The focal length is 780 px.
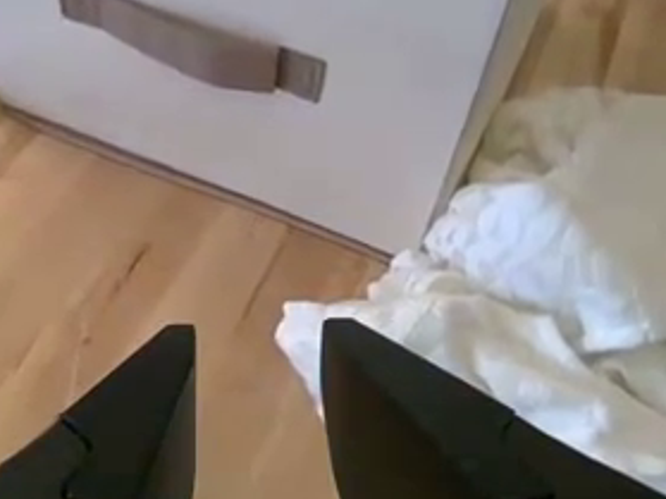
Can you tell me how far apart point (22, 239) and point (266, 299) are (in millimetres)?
141

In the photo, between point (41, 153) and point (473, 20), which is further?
point (41, 153)

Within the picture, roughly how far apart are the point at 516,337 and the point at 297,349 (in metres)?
0.098

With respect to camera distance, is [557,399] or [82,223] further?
[82,223]

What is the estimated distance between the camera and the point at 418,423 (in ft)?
0.248

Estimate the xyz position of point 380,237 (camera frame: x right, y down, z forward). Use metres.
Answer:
(0.023, -0.006, 0.423)

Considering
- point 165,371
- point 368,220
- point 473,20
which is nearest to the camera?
point 165,371

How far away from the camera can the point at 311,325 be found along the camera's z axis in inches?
14.68

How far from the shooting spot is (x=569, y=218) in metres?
0.332

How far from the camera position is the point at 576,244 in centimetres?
33.2

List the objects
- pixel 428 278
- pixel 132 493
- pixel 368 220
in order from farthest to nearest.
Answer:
pixel 368 220, pixel 428 278, pixel 132 493

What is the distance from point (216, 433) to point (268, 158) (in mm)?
143

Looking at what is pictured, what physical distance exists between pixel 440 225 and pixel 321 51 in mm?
96

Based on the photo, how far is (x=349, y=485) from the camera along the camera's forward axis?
9.5cm

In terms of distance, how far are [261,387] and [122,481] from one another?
325 mm

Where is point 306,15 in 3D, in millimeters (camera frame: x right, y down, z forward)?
(-12, -99, 329)

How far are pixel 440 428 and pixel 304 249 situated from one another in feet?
1.192

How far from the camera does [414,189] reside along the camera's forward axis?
38.5 cm

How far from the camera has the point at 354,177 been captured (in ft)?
1.296

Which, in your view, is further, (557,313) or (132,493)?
(557,313)

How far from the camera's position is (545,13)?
61.7 centimetres

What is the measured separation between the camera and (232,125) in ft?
1.300

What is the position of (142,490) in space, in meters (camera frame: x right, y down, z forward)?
(-0.015, 0.019, 0.060)
